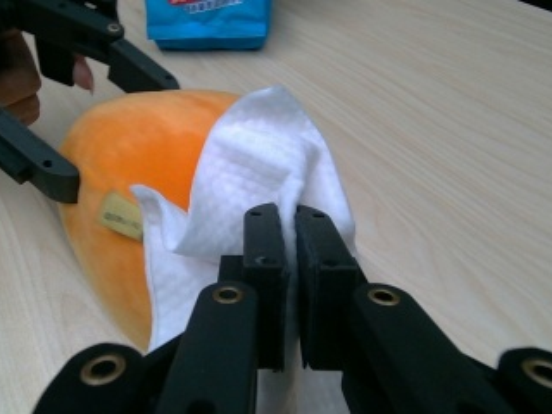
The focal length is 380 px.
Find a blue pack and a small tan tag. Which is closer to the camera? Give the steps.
Blue pack: pixel (209, 21), depth: about 33.3 cm
Small tan tag: pixel (121, 214), depth: about 12.6 cm
Depths: 12.6 < 33.3
Answer: small tan tag
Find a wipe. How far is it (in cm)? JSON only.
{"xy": [261, 173], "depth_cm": 12.9}
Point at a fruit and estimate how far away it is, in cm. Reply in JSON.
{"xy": [130, 147], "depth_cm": 13.3}
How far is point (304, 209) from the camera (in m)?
0.108
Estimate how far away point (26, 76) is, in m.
0.196
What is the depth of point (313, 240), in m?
0.085
